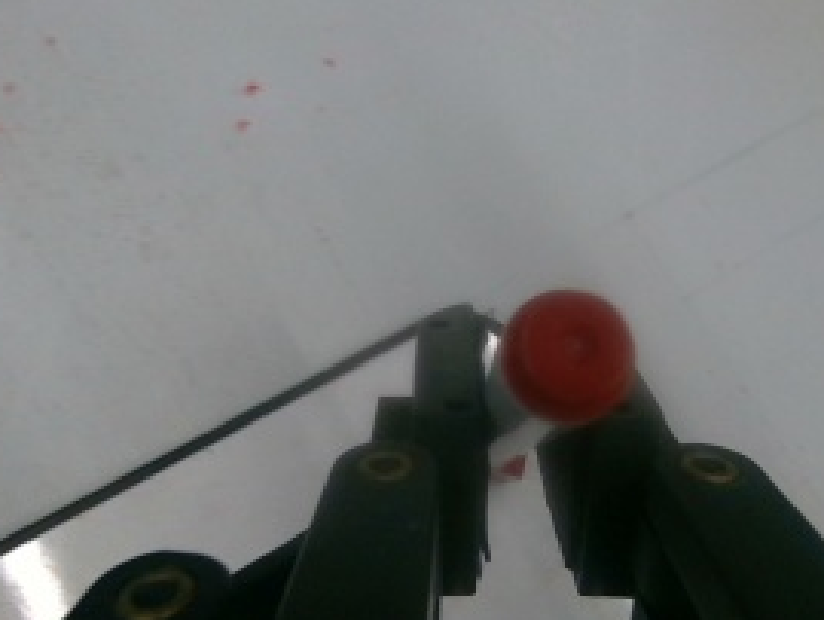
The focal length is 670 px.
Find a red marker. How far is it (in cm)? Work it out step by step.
Position in the image: (566, 352)
Endpoints: (511, 325), (578, 423)
Size in the image = √((578 - 511)² + (423 - 325)²) = 119 px
True size ≈ 1.3 cm
Distance from the camera = focal length × true size / size in the image = 670 × 1.3 / 119 = 7.3 cm
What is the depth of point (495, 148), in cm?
19.6
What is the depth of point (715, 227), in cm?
20.3
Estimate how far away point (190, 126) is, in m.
0.180
